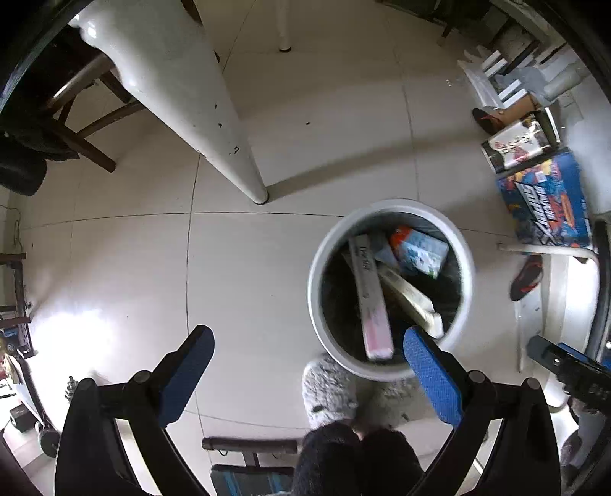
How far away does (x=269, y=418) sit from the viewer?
0.54 metres

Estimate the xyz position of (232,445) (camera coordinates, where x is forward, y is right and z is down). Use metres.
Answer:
(0.507, -0.225, 0.551)

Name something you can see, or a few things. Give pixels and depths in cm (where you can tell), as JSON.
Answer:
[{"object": "blue printed box", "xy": [542, 202]}, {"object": "dark-edged carton", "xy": [519, 141]}, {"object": "white table leg", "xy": [199, 115], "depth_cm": 17.6}, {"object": "pale tiled floor", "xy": [115, 267], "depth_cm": 56.2}]

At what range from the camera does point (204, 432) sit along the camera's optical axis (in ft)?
1.75

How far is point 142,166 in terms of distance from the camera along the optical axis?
22.67 inches

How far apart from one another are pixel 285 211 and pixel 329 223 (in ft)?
0.37

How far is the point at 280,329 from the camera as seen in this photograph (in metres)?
0.55

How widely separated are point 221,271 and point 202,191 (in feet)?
0.74

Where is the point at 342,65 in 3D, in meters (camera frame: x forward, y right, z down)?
(0.589, 0.115, -0.664)

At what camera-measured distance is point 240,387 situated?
1.790 feet

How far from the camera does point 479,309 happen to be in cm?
56.8

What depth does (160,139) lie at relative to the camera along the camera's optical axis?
57.9 cm

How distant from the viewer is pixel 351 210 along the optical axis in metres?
0.57

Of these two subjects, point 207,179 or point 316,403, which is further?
point 207,179

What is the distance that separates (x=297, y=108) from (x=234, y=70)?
1.066 feet

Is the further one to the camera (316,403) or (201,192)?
(201,192)

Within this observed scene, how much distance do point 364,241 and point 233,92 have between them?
0.66 m
